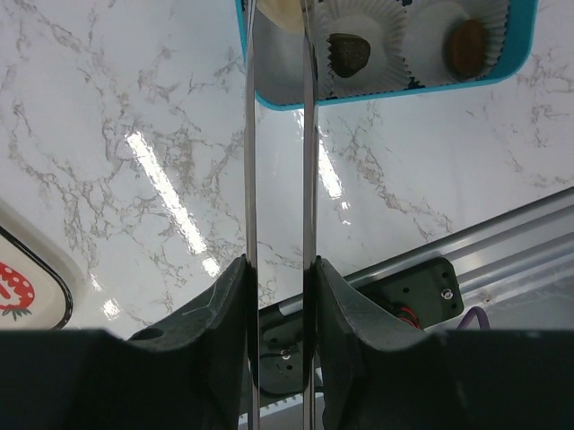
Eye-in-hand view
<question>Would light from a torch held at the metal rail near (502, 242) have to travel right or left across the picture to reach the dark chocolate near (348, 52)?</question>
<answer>Left</answer>
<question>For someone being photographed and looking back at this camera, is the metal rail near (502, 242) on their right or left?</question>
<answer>Left</answer>
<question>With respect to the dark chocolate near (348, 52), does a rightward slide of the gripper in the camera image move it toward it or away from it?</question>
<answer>Toward it</answer>
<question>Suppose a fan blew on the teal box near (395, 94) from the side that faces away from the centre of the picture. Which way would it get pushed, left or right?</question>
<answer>Left</answer>
